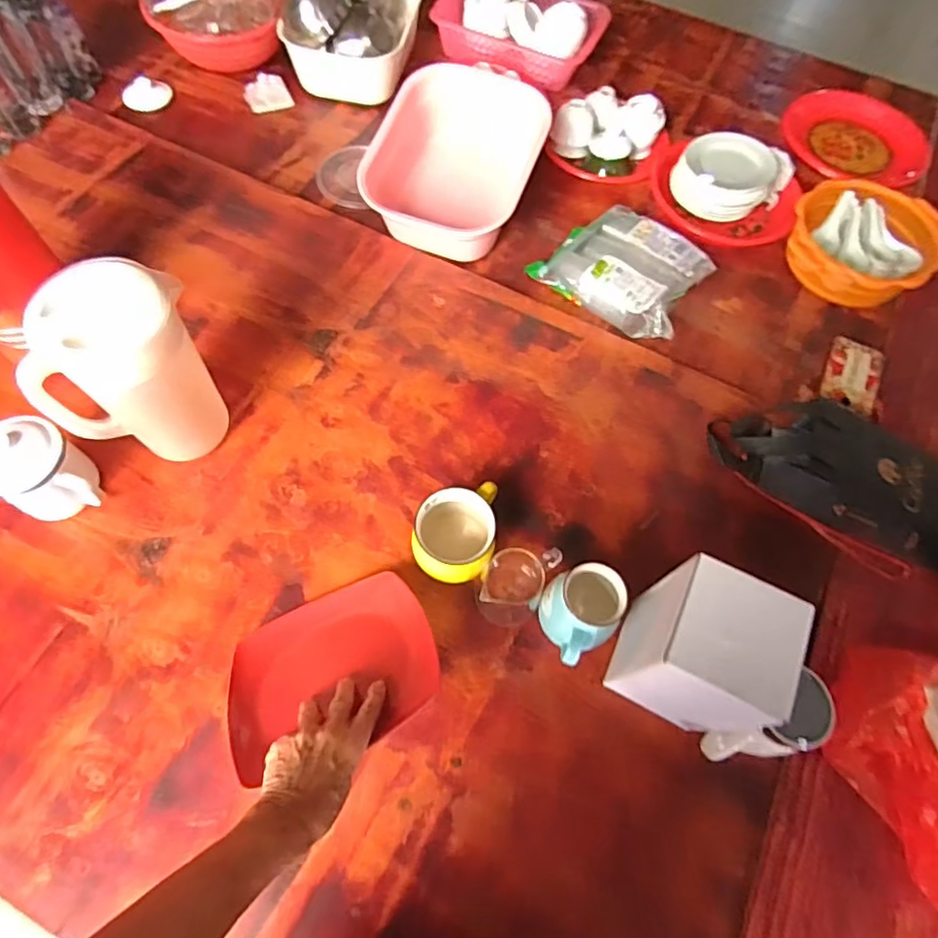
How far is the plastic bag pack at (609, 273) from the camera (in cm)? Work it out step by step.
Endpoints: (542, 260), (670, 339)
Actual size: about 23.1 cm
Size in pixels = sqrt((670 - 542)^2 + (339 - 260)^2) = 150 px
Focal length: about 590 px
Depth = focal length * actual size / size in pixels = 590 * 23.1 / 150 = 90.9 cm
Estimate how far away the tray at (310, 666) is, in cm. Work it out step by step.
Endpoints: (227, 716), (432, 633)
Actual size: about 22.5 cm
Size in pixels = sqrt((432 - 227)^2 + (716 - 633)^2) = 221 px
Depth = focal length * actual size / size in pixels = 590 * 22.5 / 221 = 60.1 cm
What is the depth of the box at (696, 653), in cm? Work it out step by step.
Endpoints: (626, 614), (797, 693)
Actual size: about 18.5 cm
Size in pixels = sqrt((797 - 626)^2 + (693 - 614)^2) = 188 px
Depth = focal length * actual size / size in pixels = 590 * 18.5 / 188 = 58.1 cm
